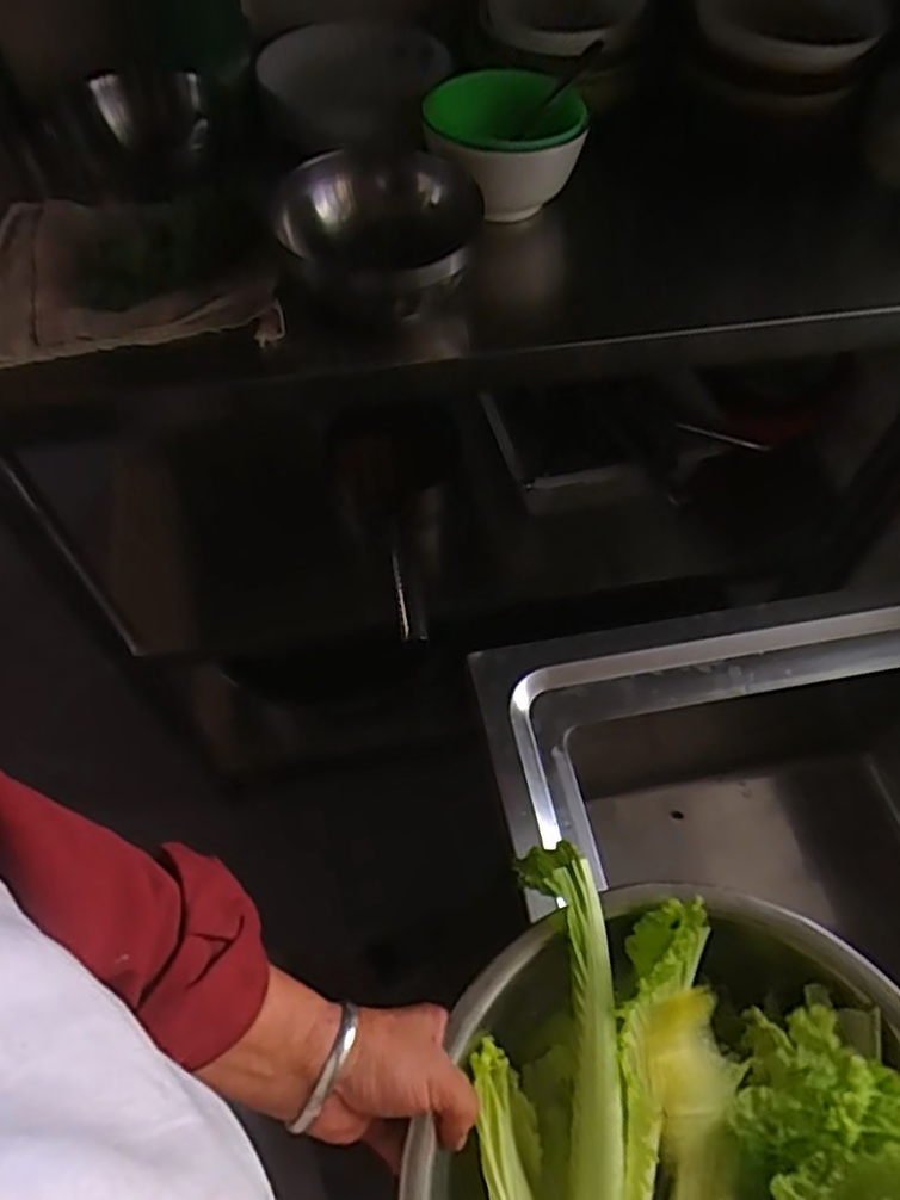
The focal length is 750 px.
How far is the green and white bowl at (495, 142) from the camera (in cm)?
68.2
